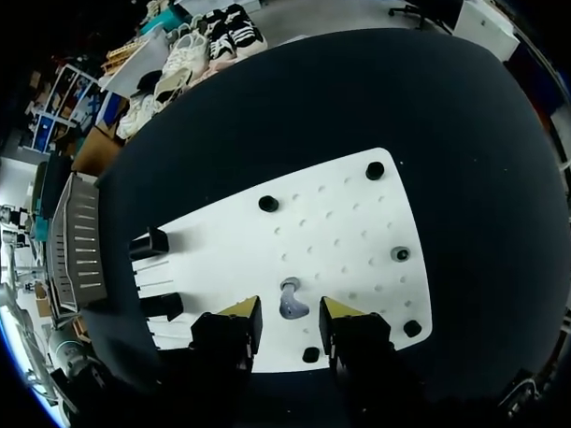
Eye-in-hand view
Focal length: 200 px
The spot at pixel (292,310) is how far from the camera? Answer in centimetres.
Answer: 10.3 cm
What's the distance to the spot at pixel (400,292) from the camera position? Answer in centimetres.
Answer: 11.7 cm
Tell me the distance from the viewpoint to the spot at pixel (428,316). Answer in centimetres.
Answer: 10.8 cm
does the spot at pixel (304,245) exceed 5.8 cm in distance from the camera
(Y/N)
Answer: Y
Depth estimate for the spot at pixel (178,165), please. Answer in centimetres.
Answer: 19.3 cm
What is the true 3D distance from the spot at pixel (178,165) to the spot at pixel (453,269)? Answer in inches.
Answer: 11.2 in
